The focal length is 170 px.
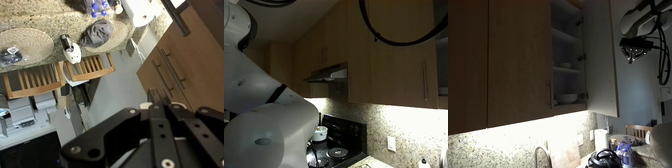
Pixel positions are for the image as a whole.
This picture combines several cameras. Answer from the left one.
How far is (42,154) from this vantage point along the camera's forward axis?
4.047 metres

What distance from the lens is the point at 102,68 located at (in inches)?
71.41

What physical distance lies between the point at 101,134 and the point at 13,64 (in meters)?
1.344

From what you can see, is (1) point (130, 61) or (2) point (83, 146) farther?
(1) point (130, 61)

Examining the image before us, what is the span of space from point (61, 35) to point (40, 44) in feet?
0.500

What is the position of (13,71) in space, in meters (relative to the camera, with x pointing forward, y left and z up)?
(1.629, 0.882, 0.110)

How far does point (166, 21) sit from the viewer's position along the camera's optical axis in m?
1.082

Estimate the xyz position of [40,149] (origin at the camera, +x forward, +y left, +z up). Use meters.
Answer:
(4.093, 1.632, -1.515)

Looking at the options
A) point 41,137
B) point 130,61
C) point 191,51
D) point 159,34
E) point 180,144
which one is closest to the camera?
point 180,144

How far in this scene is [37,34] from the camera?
3.633ft

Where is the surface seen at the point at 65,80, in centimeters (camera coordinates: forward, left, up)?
(246.9, 64.4, 4.6)

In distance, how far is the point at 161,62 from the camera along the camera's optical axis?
2.555 feet

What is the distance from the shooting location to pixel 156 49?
793 millimetres

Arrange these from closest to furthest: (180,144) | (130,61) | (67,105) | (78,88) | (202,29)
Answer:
(180,144), (202,29), (130,61), (78,88), (67,105)

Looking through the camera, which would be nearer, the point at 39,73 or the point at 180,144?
the point at 180,144

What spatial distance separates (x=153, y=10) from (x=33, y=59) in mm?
903

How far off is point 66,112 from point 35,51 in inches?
108.98

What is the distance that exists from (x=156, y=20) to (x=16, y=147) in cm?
429.0

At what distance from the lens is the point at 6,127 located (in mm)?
3861

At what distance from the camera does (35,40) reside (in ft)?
3.753

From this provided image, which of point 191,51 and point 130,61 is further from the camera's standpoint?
point 130,61

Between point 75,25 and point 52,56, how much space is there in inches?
14.29

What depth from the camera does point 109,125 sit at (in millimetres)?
106
